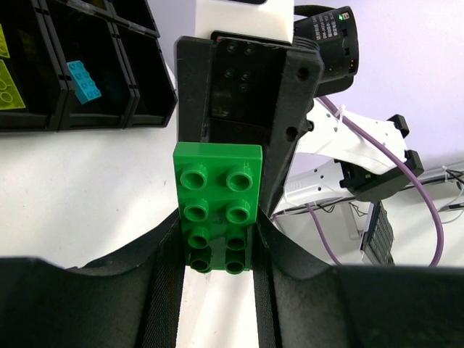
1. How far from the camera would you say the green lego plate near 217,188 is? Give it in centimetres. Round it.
11 cm
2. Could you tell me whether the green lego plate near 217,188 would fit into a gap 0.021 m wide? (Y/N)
N
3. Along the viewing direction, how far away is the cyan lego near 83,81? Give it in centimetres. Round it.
46 cm
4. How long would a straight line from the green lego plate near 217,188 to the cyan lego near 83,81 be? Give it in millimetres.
451 mm
